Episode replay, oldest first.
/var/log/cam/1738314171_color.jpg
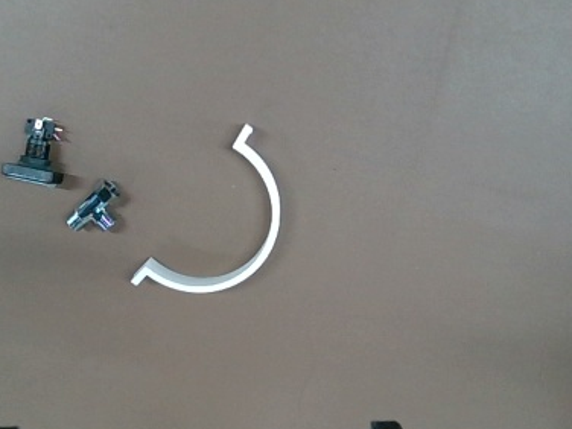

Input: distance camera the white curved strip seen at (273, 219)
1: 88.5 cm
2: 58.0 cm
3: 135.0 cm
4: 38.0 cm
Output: 2
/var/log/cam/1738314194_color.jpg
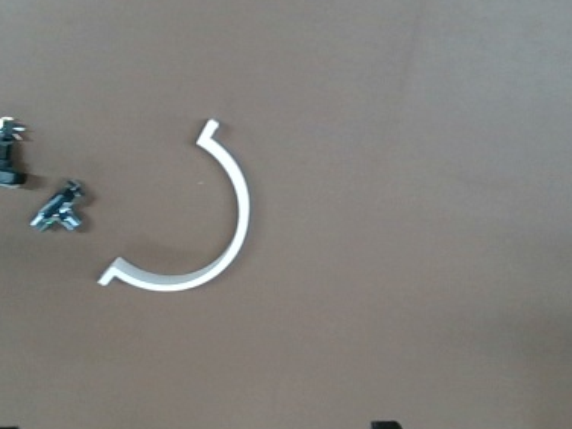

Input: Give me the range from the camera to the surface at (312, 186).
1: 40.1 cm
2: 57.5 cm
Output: 2
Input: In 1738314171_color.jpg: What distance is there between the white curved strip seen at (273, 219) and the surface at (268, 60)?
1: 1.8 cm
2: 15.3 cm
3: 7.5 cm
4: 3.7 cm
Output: 2
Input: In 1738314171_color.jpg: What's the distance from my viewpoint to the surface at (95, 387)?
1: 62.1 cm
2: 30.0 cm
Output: 1
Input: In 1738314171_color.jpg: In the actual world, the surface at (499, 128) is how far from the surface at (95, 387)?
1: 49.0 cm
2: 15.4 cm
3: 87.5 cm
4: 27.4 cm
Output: 1
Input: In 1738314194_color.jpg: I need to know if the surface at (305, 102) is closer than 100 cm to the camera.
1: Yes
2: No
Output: 1
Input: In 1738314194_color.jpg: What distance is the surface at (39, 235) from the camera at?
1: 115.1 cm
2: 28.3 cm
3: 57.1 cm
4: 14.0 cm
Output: 3
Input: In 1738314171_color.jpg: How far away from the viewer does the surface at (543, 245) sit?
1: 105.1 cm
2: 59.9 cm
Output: 2
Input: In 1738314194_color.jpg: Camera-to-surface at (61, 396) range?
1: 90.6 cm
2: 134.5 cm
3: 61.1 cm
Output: 3
